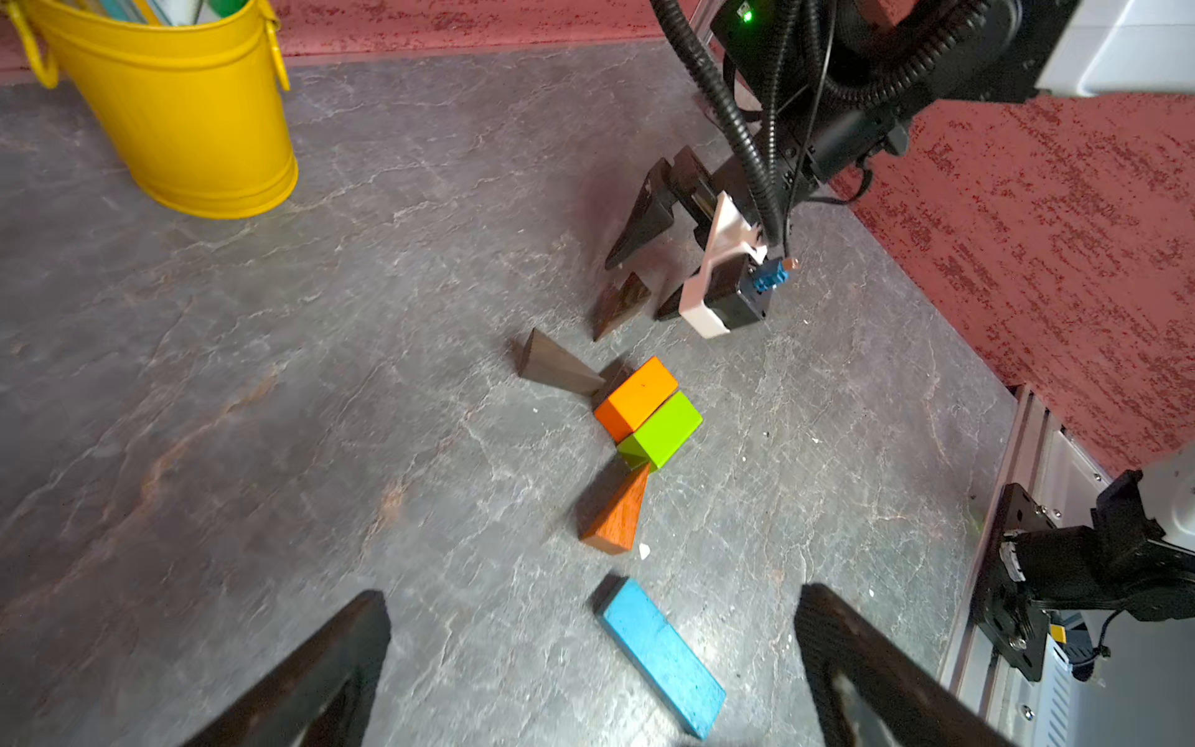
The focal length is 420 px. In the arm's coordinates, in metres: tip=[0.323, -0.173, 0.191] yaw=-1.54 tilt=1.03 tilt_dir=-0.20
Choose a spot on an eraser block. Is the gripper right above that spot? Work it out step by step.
Eraser block: pixel (649, 639)
Where the gripper would land: (482, 619)
Error right in the image ≈ 0.101 m
Error up in the image ≈ -0.010 m
Image right, in the arm's axes = (cos(yaw), sin(yaw)) = (cos(-1.54), sin(-1.54)) = (0.031, -1.000)
Image up, in the arm's axes = (-sin(yaw), cos(yaw)) = (1.000, 0.031)
Move = error right × image right + error up × image up = 0.101 × (0.031, -1.000) + (-0.010) × (1.000, 0.031) = (-0.007, -0.101) m
Target = tip + move = (0.323, -0.173) + (-0.007, -0.101) = (0.316, -0.274) m
Distance to move = √((-0.007)² + (-0.101)²) = 0.101 m
Lined up (within 0.02 m)? 0.101 ≥ 0.02, so no
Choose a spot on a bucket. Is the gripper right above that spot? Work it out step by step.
Bucket: pixel (176, 86)
Where the gripper would land: (482, 619)
Error right in the image ≈ -0.194 m
Error up in the image ≈ 0.221 m
Image right, in the arm's axes = (cos(yaw), sin(yaw)) = (cos(-1.54), sin(-1.54)) = (0.031, -1.000)
Image up, in the arm's axes = (-sin(yaw), cos(yaw)) = (1.000, 0.031)
Move = error right × image right + error up × image up = -0.194 × (0.031, -1.000) + 0.221 × (1.000, 0.031) = (0.215, 0.201) m
Target = tip + move = (0.323, -0.173) + (0.215, 0.201) = (0.538, 0.028) m
Distance to move = √(0.215² + 0.201²) = 0.294 m
Lined up (within 0.02 m)? 0.294 ≥ 0.02, so no
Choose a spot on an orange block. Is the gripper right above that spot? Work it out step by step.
Orange block: pixel (649, 387)
Where the gripper would land: (482, 619)
Error right in the image ≈ 0.103 m
Error up in the image ≈ 0.145 m
Image right, in the arm's axes = (cos(yaw), sin(yaw)) = (cos(-1.54), sin(-1.54)) = (0.031, -1.000)
Image up, in the arm's axes = (-sin(yaw), cos(yaw)) = (1.000, 0.031)
Move = error right × image right + error up × image up = 0.103 × (0.031, -1.000) + 0.145 × (1.000, 0.031) = (0.148, -0.099) m
Target = tip + move = (0.323, -0.173) + (0.148, -0.099) = (0.471, -0.272) m
Distance to move = √(0.148² + (-0.099)²) = 0.178 m
Lined up (within 0.02 m)? 0.178 ≥ 0.02, so no
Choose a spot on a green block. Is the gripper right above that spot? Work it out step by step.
Green block: pixel (649, 447)
Where the gripper would land: (482, 619)
Error right in the image ≈ 0.100 m
Error up in the image ≈ 0.100 m
Image right, in the arm's axes = (cos(yaw), sin(yaw)) = (cos(-1.54), sin(-1.54)) = (0.031, -1.000)
Image up, in the arm's axes = (-sin(yaw), cos(yaw)) = (1.000, 0.031)
Move = error right × image right + error up × image up = 0.100 × (0.031, -1.000) + 0.100 × (1.000, 0.031) = (0.103, -0.097) m
Target = tip + move = (0.323, -0.173) + (0.103, -0.097) = (0.426, -0.270) m
Distance to move = √(0.103² + (-0.097)²) = 0.141 m
Lined up (within 0.02 m)? 0.141 ≥ 0.02, so no
